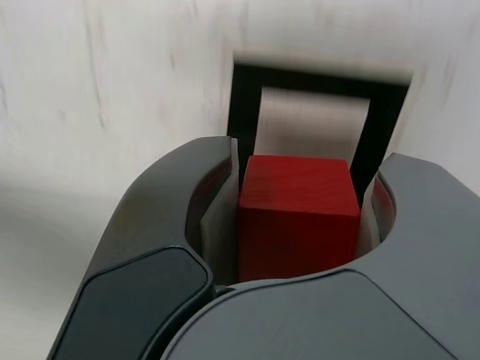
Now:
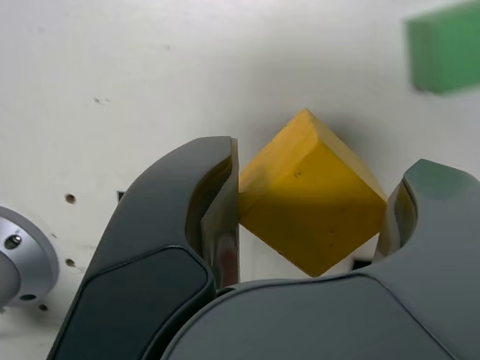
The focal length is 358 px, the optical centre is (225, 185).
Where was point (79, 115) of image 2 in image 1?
out of view
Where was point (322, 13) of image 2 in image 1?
out of view
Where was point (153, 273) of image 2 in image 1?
on the gripper
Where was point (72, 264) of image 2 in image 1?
out of view
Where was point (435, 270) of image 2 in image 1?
on the gripper
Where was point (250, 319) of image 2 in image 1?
on the gripper
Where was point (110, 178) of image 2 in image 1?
out of view
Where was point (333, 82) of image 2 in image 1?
out of view
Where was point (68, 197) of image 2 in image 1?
out of view
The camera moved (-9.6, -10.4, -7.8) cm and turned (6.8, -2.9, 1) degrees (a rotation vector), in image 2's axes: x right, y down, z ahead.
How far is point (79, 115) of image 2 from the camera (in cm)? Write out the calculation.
In image 1: out of view, so can't triangulate
Depth: about 25.0 cm
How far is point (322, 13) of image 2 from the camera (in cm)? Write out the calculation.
In image 1: out of view, so can't triangulate
Depth: about 20.2 cm
